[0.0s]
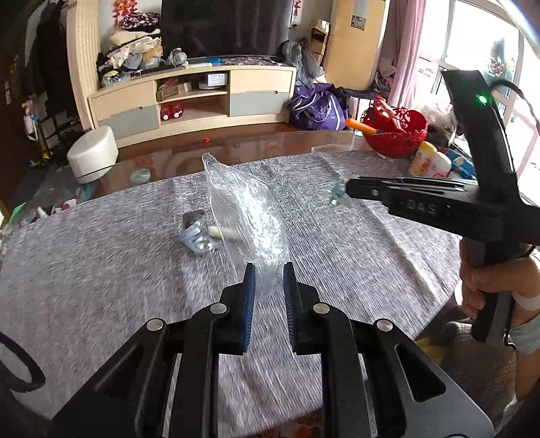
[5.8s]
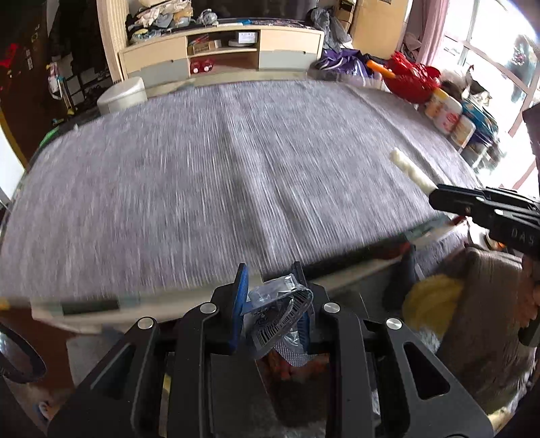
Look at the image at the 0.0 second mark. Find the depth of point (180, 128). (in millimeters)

Approx. 1266 mm.

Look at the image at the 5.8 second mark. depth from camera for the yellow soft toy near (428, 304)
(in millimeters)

Approx. 340 mm.

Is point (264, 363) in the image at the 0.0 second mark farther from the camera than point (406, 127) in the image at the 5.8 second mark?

Nope.

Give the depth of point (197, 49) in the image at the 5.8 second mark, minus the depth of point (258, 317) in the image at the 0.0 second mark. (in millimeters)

825 mm.

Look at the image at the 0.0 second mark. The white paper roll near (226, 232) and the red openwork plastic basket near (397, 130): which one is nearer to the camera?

The white paper roll.

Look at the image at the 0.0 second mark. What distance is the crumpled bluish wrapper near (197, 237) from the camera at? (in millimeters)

Approx. 253 mm.

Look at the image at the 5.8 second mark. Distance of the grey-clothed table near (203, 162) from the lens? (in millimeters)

Approx. 230 mm.

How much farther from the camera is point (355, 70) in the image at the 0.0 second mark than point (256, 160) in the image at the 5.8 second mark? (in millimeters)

1138 mm.

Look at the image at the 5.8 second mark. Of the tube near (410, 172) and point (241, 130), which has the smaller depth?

The tube near (410, 172).

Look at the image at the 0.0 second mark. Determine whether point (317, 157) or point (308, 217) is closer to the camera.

Point (308, 217).

